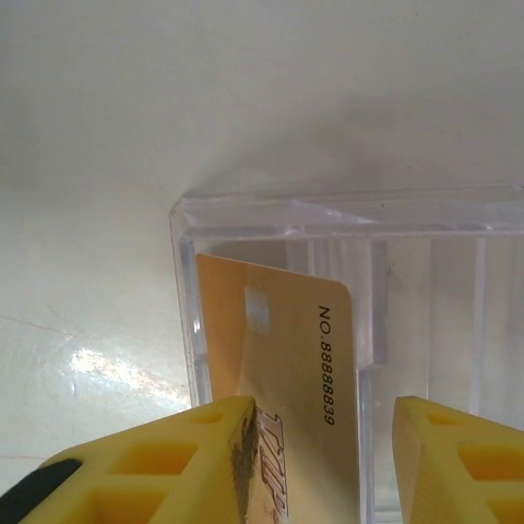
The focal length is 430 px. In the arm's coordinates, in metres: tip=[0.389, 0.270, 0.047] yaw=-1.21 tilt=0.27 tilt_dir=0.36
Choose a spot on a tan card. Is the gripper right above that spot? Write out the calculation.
Tan card: pixel (278, 326)
Where the gripper would land: (325, 415)
Error right in the image ≈ -0.009 m
Error up in the image ≈ 0.021 m
Image right, in the arm's axes = (cos(yaw), sin(yaw)) = (cos(-1.21), sin(-1.21)) = (0.353, -0.936)
Image up, in the arm's axes = (-sin(yaw), cos(yaw)) = (0.936, 0.353)
Move = error right * image right + error up * image up = -0.009 * (0.353, -0.936) + 0.021 * (0.936, 0.353) = (0.016, 0.016) m
New position = tip + move = (0.389, 0.270) + (0.016, 0.016) = (0.405, 0.286) m
Length of the move = sqrt(0.016^2 + 0.016^2) = 0.023 m
Lined up (within 0.02 m)? 0.023 >= 0.02, so no
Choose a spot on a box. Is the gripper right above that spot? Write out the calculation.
Box: pixel (487, 289)
Where the gripper would land: (325, 415)
Error right in the image ≈ 0.046 m
Error up in the image ≈ 0.020 m
Image right, in the arm's axes = (cos(yaw), sin(yaw)) = (cos(-1.21), sin(-1.21)) = (0.353, -0.936)
Image up, in the arm's axes = (-sin(yaw), cos(yaw)) = (0.936, 0.353)
Move = error right * image right + error up * image up = 0.046 * (0.353, -0.936) + 0.020 * (0.936, 0.353) = (0.035, -0.036) m
New position = tip + move = (0.389, 0.270) + (0.035, -0.036) = (0.424, 0.234) m
Length of the move = sqrt(0.035^2 + (-0.036)^2) = 0.050 m
Lined up (within 0.02 m)? 0.050 >= 0.02, so no
